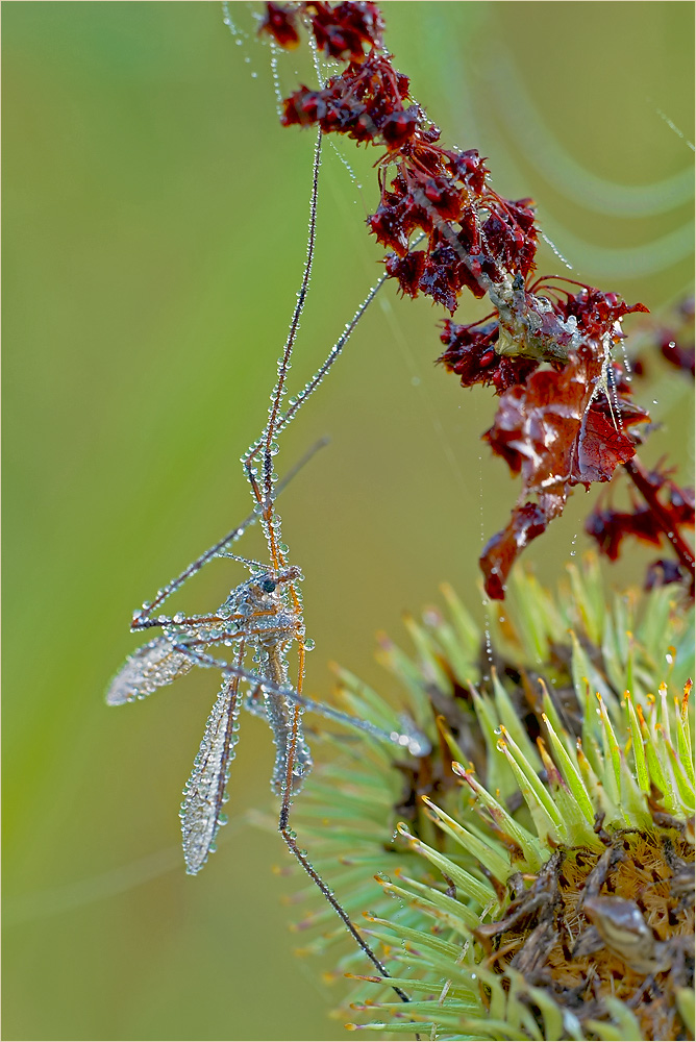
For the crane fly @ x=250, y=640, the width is 0.021 m.
